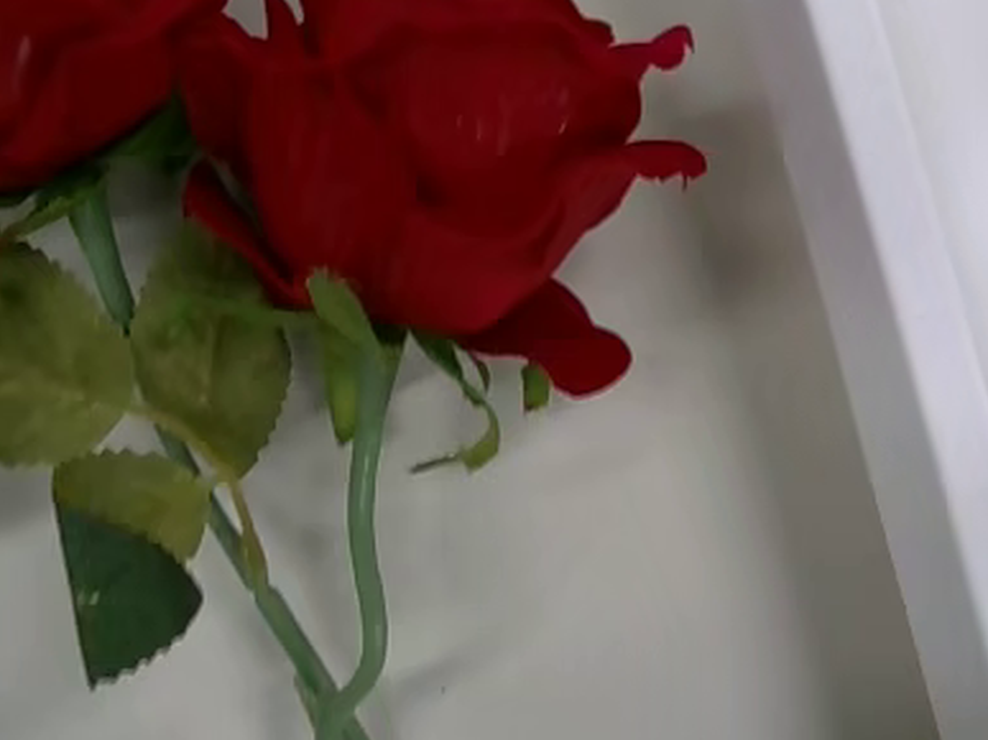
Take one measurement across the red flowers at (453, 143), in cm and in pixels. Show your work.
Actual span ≈ 7.1 cm
Endpoints: (184, 56), (624, 198)
Span in the image = sqrt((624 - 184)^2 + (198 - 56)^2) = 462 px
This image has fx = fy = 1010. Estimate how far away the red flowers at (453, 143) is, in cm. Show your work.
Distance = focal length * actual span / span in the image = 1010 * 7.1 / 462 = 15.5 cm
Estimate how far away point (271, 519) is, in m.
0.215
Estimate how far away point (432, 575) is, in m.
0.215
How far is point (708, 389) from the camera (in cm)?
21.2
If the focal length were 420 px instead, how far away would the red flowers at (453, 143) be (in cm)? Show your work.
Distance = focal length * actual span / span in the image = 420 * 7.1 / 462 = 6.5 cm
